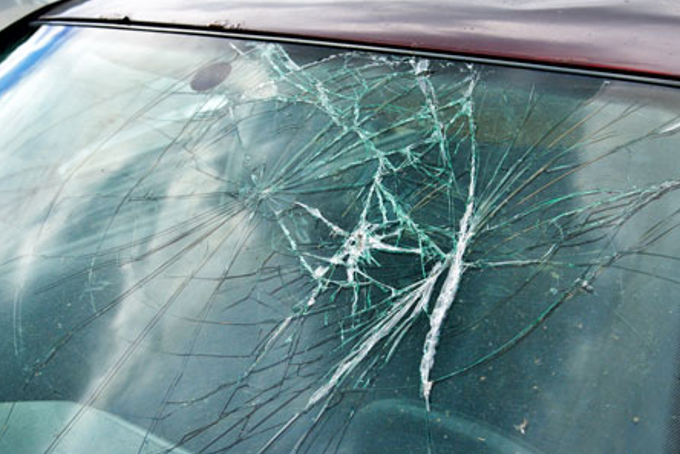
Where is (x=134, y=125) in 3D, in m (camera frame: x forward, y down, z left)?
(1.68, -0.21, 0.42)

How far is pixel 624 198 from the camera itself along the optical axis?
44.3 inches

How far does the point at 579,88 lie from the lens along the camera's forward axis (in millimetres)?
1248

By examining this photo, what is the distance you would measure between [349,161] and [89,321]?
0.51 m

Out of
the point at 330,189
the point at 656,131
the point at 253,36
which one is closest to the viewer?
the point at 656,131

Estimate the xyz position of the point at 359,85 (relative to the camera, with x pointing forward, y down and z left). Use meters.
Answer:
(1.47, -0.26, -0.04)

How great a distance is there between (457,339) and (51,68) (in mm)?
1323

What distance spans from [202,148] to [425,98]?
0.44m

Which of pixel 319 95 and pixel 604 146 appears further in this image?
pixel 319 95

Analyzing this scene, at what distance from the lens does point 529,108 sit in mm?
1282

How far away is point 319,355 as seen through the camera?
1.15 m

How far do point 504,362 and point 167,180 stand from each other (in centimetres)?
76

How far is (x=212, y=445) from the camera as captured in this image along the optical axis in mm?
1102

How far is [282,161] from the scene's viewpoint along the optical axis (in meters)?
1.45

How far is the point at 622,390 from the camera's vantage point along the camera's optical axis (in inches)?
37.6

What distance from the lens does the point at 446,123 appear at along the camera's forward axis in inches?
52.8

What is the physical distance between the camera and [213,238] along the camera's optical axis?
53.3 inches

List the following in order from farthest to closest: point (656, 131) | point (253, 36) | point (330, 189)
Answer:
point (253, 36)
point (330, 189)
point (656, 131)

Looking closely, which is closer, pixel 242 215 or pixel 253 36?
pixel 242 215

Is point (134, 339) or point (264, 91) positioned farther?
point (264, 91)

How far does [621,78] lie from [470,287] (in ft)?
1.33

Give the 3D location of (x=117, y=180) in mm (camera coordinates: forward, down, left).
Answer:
(1566, -89, 426)

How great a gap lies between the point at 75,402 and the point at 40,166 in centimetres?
65
